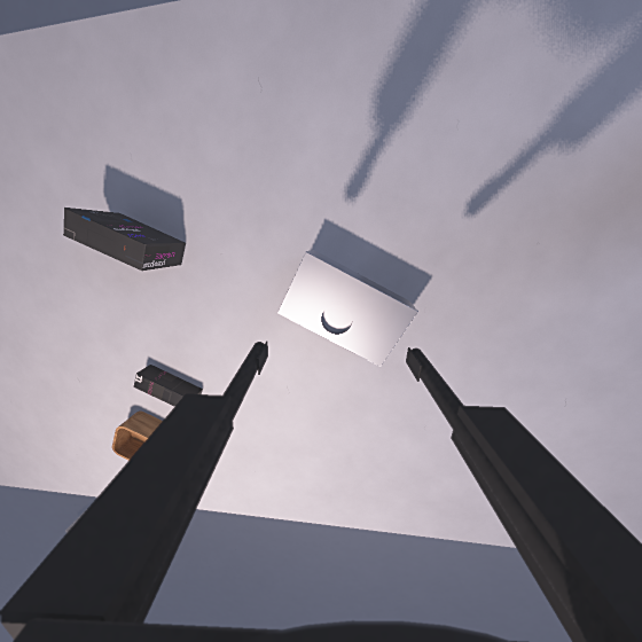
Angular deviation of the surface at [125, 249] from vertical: 90 degrees
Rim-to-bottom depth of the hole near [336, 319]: 0.7 centimetres
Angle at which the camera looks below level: 70 degrees
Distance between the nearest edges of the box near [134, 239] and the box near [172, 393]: 15.1 centimetres
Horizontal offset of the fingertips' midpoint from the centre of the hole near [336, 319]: 1.1 centimetres
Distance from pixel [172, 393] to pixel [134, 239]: 19.4 centimetres
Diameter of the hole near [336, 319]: 3.1 centimetres
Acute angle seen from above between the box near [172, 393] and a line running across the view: 25 degrees
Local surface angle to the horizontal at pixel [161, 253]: 90 degrees
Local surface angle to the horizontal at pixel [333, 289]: 0 degrees
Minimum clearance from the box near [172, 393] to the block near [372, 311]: 17.7 centimetres
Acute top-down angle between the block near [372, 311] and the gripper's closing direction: 25 degrees
